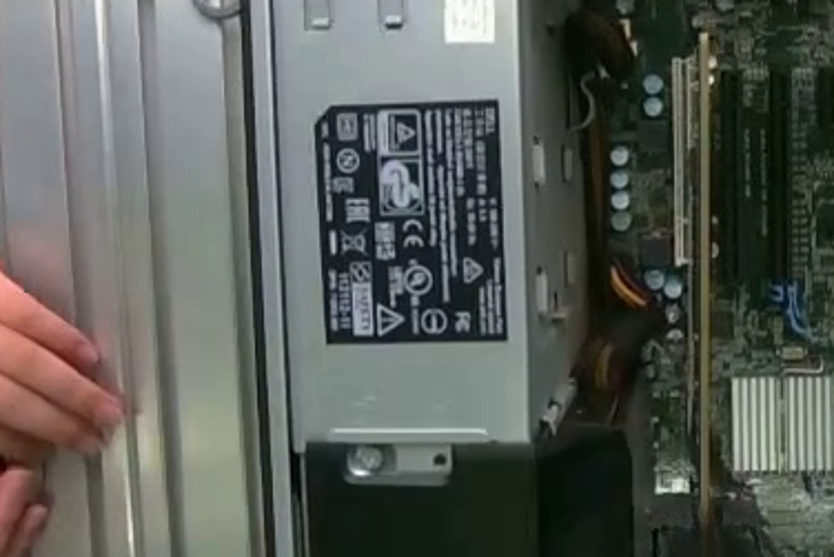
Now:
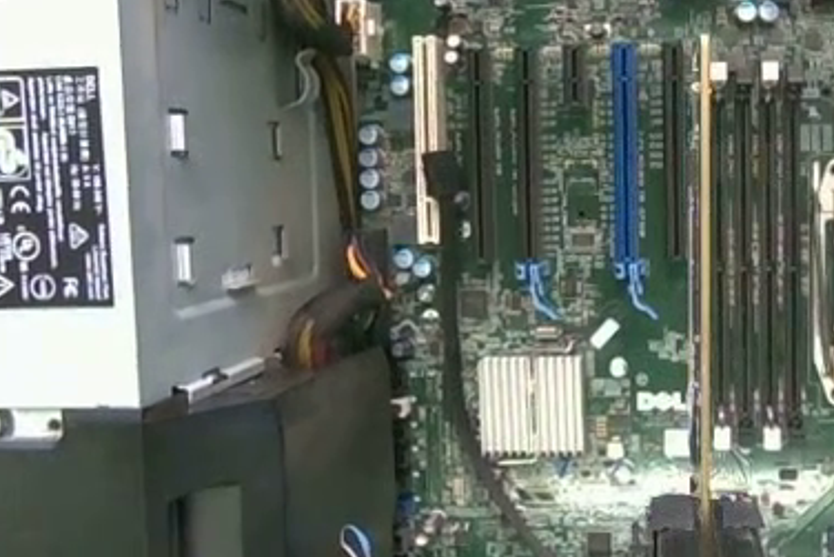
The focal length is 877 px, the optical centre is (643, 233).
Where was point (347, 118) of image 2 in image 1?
[602, 139]
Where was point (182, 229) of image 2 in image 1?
[538, 260]
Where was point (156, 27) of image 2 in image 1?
[531, 58]
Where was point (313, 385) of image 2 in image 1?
[622, 411]
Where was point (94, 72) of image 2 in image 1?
[494, 105]
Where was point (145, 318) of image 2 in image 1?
[531, 352]
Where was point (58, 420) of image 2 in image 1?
[446, 455]
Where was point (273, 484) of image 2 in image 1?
[625, 515]
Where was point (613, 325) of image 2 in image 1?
out of view
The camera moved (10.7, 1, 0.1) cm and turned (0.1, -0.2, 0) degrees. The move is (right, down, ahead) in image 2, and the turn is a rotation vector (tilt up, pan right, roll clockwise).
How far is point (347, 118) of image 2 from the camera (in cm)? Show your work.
Match in image 1: (602, 139)
Lens distortion: small
With the camera's turn undone = (602, 139) rotated by (-0.1, 0.2, 0) degrees = (605, 141)
Disparity in x = 605 - 347 = 258 px
Pixels from centre = 605 - 643 = -38 px
Depth = (focal length * move right - pixels from centre * move ahead) / disparity = (877 * 10.7 - (-38) * 0.1) / 258 = (9383.9 - (-3.8)) / 258 = 9387.7 / 258 = 36.4 cm
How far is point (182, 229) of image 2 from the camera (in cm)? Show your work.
Match in image 1: (538, 260)
Lens distortion: small
With the camera's turn undone = (538, 260) rotated by (-0.1, 0.2, 0) degrees = (541, 262)
Disparity in x = 541 - 182 = 359 px
Pixels from centre = 541 - 643 = -102 px
Depth = (focal length * move right - pixels from centre * move ahead) / disparity = (877 * 10.7 - (-102) * 0.1) / 359 = (9383.9 - (-10.2)) / 359 = 9394.1 / 359 = 26.2 cm
